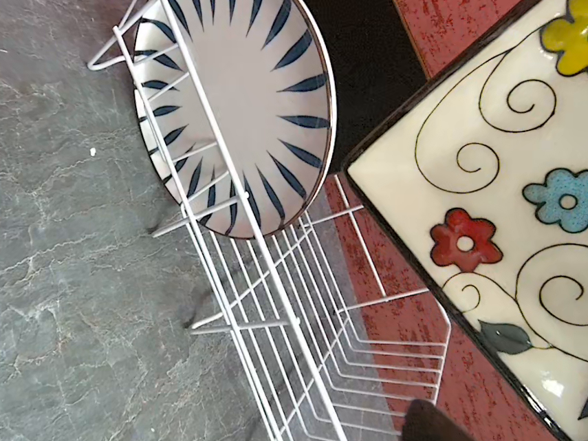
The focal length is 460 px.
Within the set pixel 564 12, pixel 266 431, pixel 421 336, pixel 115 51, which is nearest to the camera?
pixel 564 12

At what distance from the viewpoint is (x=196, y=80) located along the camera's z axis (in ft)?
0.979

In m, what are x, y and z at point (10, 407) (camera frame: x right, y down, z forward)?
(-0.162, 0.102, 0.247)

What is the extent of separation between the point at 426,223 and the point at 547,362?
111mm

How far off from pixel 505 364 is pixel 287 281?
23.0cm

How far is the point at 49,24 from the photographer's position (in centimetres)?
33.7

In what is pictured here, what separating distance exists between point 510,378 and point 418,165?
0.499ft

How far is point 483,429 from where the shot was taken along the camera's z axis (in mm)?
737

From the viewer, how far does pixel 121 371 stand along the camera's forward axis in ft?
1.064

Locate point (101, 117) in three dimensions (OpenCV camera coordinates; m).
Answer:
(-0.164, -0.081, 0.366)

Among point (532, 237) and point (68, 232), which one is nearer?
point (68, 232)

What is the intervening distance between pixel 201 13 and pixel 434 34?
1.678ft

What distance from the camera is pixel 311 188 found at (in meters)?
0.316

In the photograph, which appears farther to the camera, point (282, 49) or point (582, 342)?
point (582, 342)

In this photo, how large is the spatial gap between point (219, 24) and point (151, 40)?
7.7 centimetres

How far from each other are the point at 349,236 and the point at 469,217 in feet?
1.552

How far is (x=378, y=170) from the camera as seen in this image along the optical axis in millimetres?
383

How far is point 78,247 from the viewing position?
1.030ft

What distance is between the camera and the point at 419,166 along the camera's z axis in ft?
1.229

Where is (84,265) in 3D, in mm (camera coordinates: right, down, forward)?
(-151, 31, 315)

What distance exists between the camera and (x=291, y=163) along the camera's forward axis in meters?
0.325

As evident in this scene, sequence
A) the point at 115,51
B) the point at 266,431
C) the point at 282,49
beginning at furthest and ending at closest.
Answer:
1. the point at 266,431
2. the point at 115,51
3. the point at 282,49
